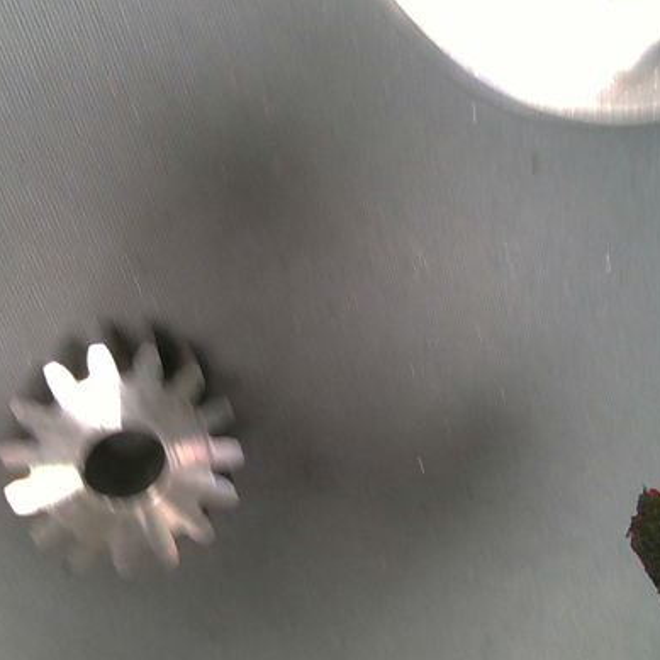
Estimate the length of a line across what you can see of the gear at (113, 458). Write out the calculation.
Actual size ≈ 4.3 cm
Endpoints: (29, 472), (235, 439)
Apparent size = √((235 - 29)² + (472 - 439)²) = 209 px
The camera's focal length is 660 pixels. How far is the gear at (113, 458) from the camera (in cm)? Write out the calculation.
Distance from the camera = focal length × actual size / apparent size = 660 × 4.3 / 209 = 13.6 cm
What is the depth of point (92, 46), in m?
0.12
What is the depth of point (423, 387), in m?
0.15
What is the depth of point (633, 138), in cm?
14.3
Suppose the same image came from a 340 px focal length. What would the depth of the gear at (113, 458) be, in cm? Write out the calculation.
Distance from the camera = focal length × actual size / apparent size = 340 × 4.3 / 209 = 7.0 cm
